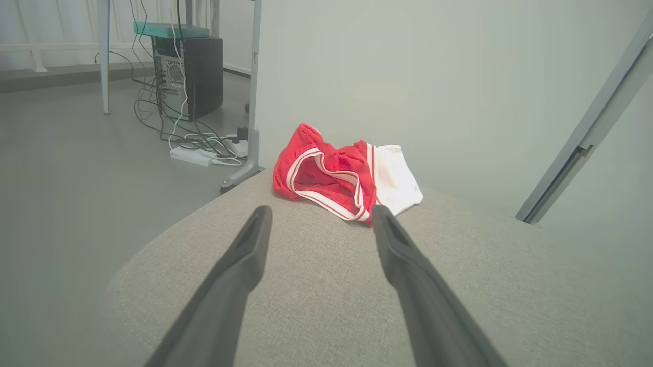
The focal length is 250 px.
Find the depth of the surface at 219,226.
333 mm
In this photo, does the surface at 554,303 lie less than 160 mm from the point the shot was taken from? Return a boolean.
False
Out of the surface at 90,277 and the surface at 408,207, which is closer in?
The surface at 408,207
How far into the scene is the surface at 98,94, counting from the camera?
1607 mm
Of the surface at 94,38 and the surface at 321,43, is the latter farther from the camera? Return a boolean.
False
